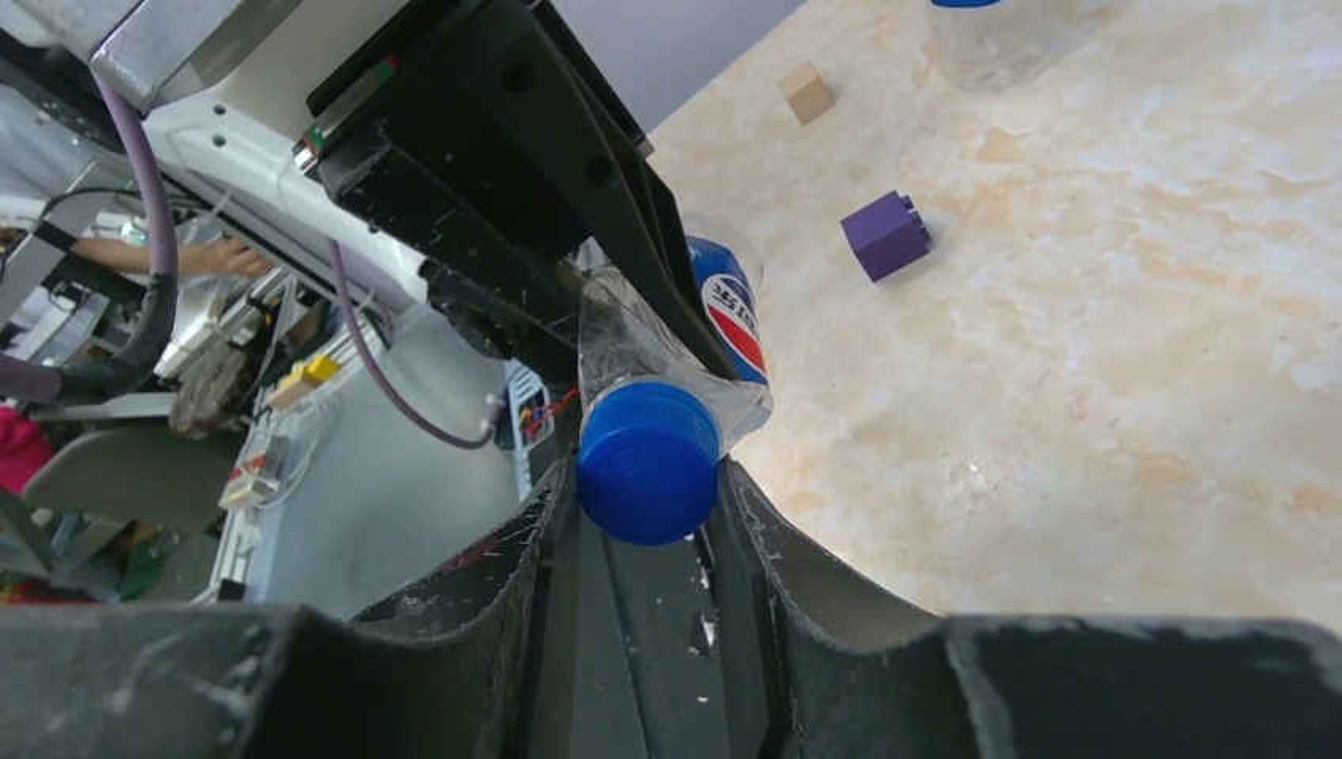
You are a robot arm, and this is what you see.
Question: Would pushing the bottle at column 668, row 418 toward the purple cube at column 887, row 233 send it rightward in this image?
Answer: Yes

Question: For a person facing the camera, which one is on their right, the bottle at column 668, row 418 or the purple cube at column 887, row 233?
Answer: The bottle

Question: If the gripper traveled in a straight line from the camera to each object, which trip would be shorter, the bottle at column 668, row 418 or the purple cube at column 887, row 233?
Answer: The bottle

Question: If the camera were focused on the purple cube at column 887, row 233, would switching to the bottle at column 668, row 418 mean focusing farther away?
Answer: No

